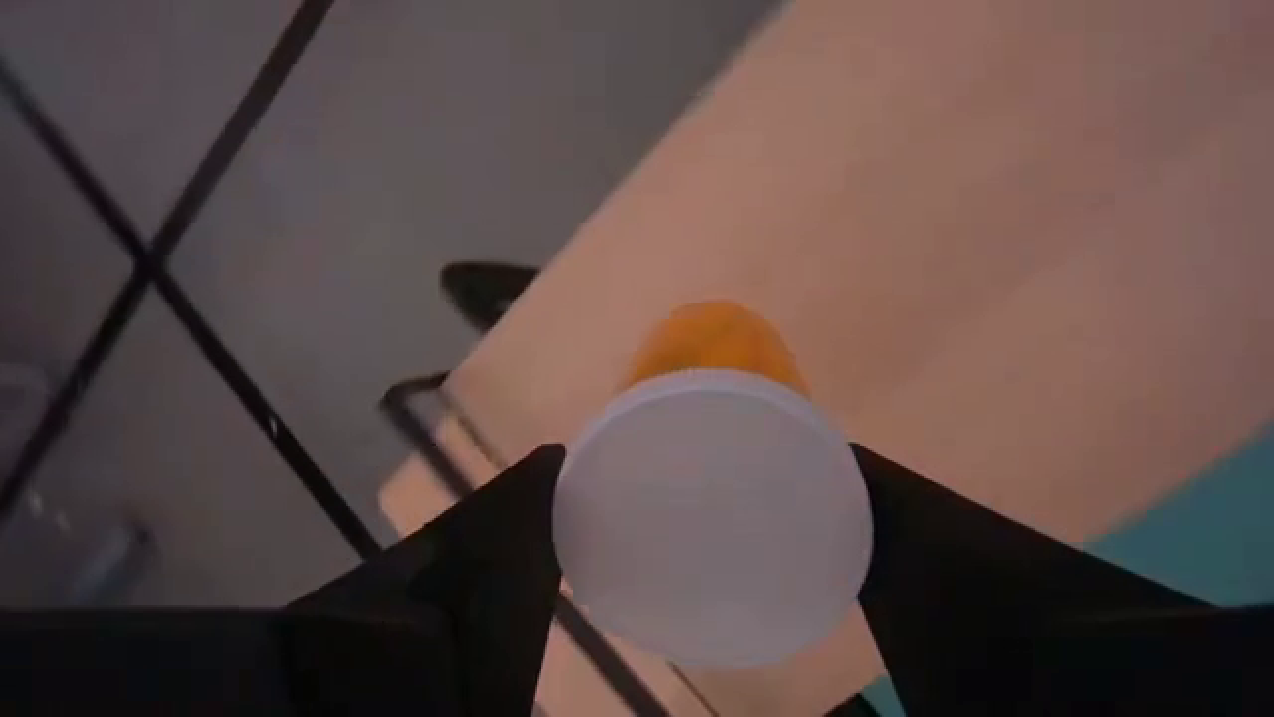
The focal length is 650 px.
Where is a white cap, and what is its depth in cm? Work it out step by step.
Location: (713, 510)
Edge pixels: (554, 518), (870, 518)
Apparent size = 870 − 554 = 316 px
Actual size ≈ 4.3 cm
Distance from the camera = focal length × actual size / apparent size = 650 × 4.3 / 316 = 8.8 cm
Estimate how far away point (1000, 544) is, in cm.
6.9
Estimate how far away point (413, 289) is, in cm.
144.4
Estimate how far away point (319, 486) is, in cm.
162.1
